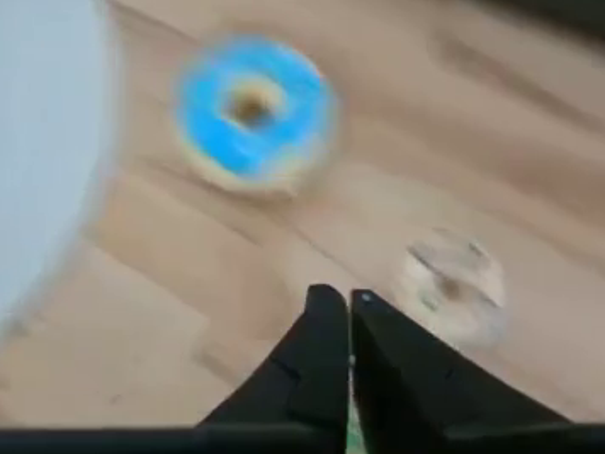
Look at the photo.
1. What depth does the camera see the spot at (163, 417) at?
roughly 0.258 metres
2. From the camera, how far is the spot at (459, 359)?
roughly 0.076 metres
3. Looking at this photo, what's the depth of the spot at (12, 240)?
roughly 0.292 metres
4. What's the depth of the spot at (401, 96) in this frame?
roughly 0.294 metres
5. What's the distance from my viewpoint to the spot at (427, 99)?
roughly 0.292 metres
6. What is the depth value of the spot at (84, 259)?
roughly 0.286 metres
